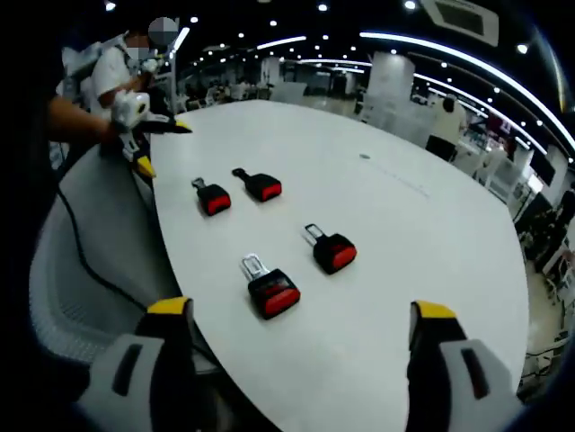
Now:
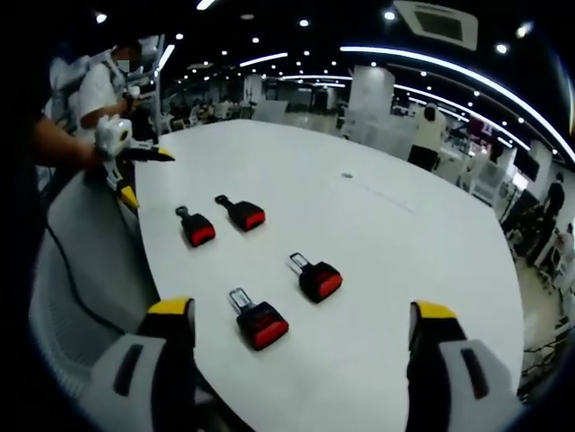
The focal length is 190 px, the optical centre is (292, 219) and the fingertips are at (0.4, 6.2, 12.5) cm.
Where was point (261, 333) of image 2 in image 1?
[272, 300]
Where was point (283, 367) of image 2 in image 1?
[292, 339]
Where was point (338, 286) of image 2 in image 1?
[352, 259]
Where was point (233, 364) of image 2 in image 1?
[240, 332]
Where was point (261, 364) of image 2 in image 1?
[270, 334]
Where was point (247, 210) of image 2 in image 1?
[264, 181]
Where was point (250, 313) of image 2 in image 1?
[261, 280]
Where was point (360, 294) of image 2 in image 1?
[373, 270]
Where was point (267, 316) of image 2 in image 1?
[278, 283]
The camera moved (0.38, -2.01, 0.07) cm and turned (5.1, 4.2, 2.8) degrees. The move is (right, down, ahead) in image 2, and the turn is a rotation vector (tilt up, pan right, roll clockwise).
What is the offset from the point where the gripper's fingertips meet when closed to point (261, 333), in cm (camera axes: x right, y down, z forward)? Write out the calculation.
Same point in image 1: (272, 300)
Lens distortion: too large to triangulate
Depth by eye ≈ 18.0 cm
Right of the camera ≈ -3.4 cm
Down from the camera ≈ 12.5 cm
Offset = (right, down, depth) - fingertips = (-3.4, 12.5, 18.0) - (0.4, 6.2, 12.5) = (-3.8, 6.3, 5.5) cm
Between the fingers? no
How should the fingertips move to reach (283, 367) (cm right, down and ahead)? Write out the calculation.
Same point in image 1: (292, 339)
Lens distortion: too large to triangulate
Depth by eye ≈ 17.1 cm
Right of the camera ≈ -1.1 cm
Down from the camera ≈ 17.2 cm
Offset = (right, down, depth) - fingertips = (-1.1, 17.2, 17.1) - (0.4, 6.2, 12.5) = (-1.5, 11.0, 4.6) cm
Between the fingers? no
